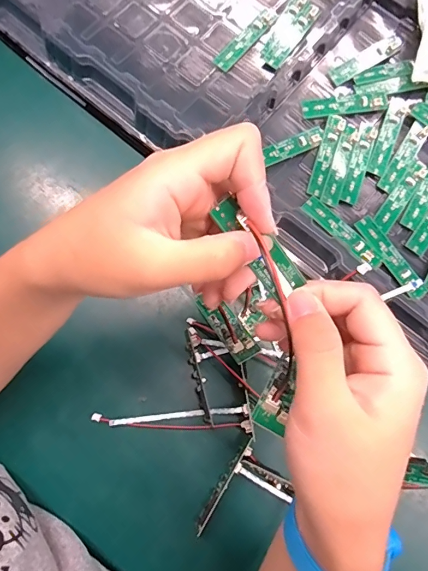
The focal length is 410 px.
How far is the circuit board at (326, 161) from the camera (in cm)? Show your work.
Opposite edges: (339, 115), (312, 195)
True size ≈ 7.7 cm
Size in the image = sqrt((339 - 312)^2 + (195 - 115)^2) = 84 px
Distance = focal length * true size / size in the image = 410 * 7.7 / 84 = 37.6 cm
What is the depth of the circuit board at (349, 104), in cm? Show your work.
Opposite edges: (301, 110), (388, 100)
True size ≈ 8.3 cm
Size in the image = sqrt((388 - 301)^2 + (110 - 100)^2) = 88 px
Distance = focal length * true size / size in the image = 410 * 8.3 / 88 = 38.7 cm
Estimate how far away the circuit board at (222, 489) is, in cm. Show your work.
Opposite edges: (250, 436), (196, 533)
True size ≈ 8.9 cm
Size in the image = sqrt((250 - 196)^2 + (533 - 436)^2) = 111 px
Distance = focal length * true size / size in the image = 410 * 8.9 / 111 = 32.9 cm
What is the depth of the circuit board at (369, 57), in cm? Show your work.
Opposite edges: (330, 80), (400, 39)
True size ≈ 8.0 cm
Size in the image = sqrt((400 - 330)^2 + (80 - 39)^2) = 81 px
Distance = focal length * true size / size in the image = 410 * 8.0 / 81 = 40.5 cm
